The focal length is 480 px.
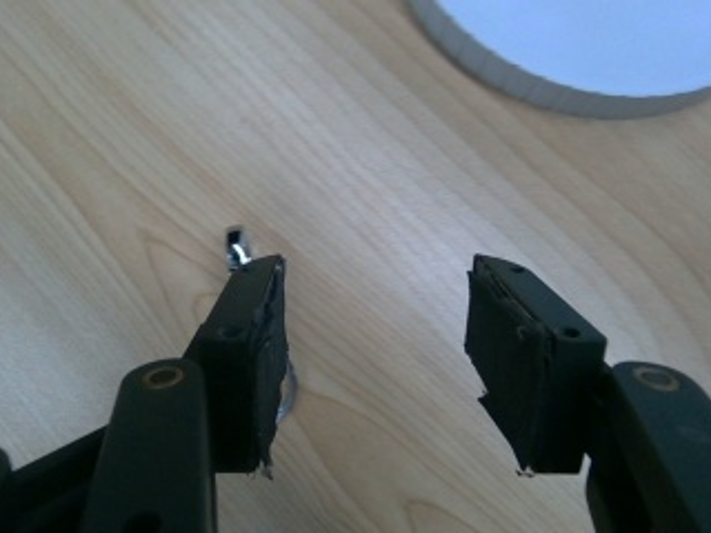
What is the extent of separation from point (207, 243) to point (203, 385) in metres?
0.11

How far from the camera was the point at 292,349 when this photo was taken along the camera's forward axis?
16.6 cm

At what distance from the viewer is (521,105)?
188 millimetres

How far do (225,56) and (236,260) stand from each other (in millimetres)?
82

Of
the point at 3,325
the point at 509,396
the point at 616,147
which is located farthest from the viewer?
the point at 616,147

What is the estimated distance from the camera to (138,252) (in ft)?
0.56

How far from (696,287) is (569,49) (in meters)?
0.10

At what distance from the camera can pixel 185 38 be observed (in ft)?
0.61

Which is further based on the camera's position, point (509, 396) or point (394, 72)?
point (394, 72)

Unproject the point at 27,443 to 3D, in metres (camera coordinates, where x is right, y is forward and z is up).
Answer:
(-0.109, 0.156, -0.059)

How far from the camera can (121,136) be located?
17.7 cm

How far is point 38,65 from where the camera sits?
0.18 m

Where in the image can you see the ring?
(236, 249)

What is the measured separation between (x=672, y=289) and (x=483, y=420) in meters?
0.09

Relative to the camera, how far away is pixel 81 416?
0.520 feet

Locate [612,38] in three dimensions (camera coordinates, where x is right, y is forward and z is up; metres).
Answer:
(0.095, 0.181, 0.084)

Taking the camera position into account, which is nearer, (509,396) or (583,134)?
(509,396)

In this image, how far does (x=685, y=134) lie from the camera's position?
0.19 meters
